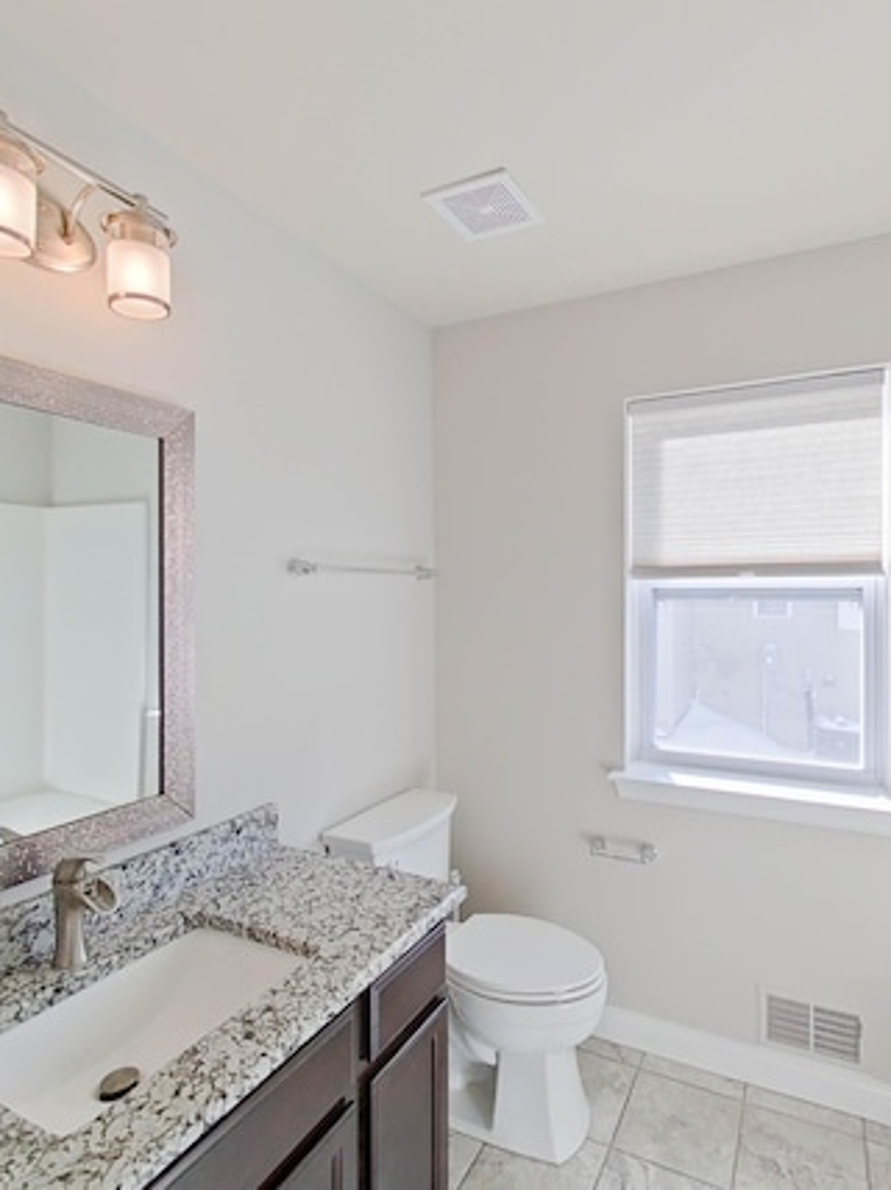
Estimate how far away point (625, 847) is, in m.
2.17
